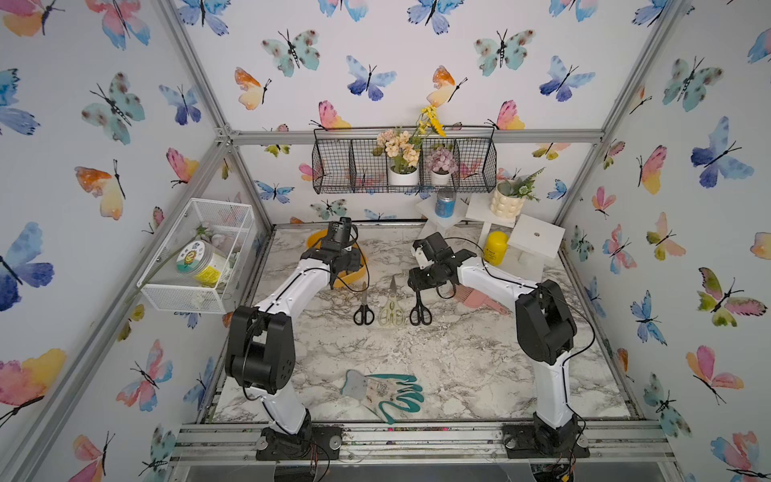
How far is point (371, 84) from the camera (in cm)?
86.9
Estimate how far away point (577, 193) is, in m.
1.115
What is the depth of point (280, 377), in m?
0.484
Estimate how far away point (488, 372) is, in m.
0.871
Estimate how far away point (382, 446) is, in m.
0.754
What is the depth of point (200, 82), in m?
0.817
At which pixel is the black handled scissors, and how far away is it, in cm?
(365, 314), 98.3 cm
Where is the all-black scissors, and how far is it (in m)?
(419, 314), 0.983 m
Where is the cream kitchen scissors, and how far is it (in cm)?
(392, 312), 98.3 cm
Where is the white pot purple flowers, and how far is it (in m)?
(442, 163), 0.898 m
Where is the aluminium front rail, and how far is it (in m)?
(195, 443), 0.765 m
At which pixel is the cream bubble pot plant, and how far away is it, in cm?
(506, 203), 89.1 cm
